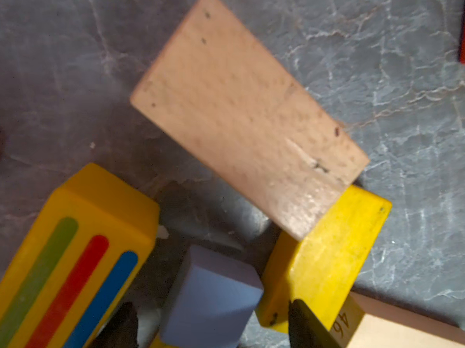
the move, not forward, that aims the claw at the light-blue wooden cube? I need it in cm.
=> 0.1 cm right, 1.1 cm up
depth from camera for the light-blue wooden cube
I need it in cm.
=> 9.1 cm
